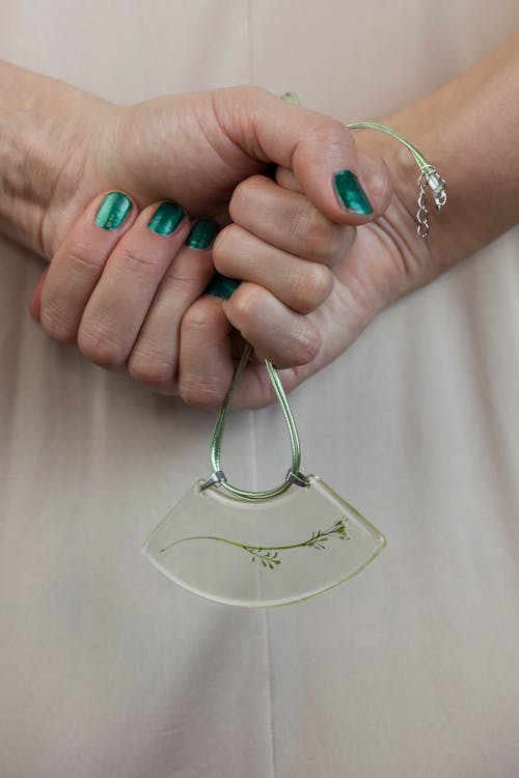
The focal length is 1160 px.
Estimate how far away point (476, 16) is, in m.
0.412
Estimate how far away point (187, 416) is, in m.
0.400
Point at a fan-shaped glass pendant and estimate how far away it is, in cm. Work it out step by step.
Pixel: (262, 531)
Endpoints: (152, 533), (378, 531)
Size in the image = sqrt((378 - 152)^2 + (533 - 531)^2) = 226 px
True size ≈ 6.8 cm
Depth = focal length * true size / size in the image = 1160 * 6.8 / 226 = 34.9 cm
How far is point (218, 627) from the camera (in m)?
0.381
